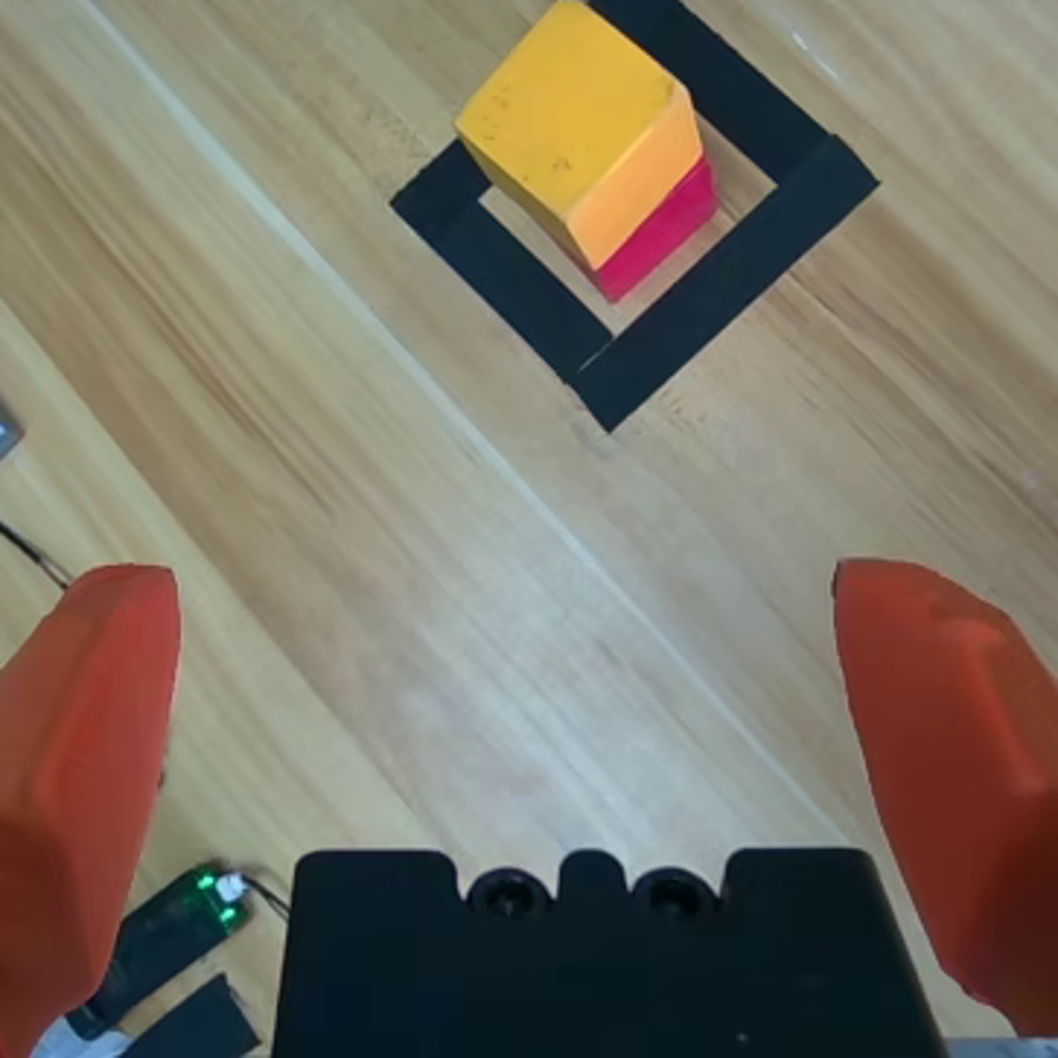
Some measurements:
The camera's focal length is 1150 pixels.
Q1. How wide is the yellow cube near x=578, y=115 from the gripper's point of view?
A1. 2.0 inches

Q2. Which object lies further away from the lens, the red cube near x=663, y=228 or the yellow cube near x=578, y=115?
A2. the red cube

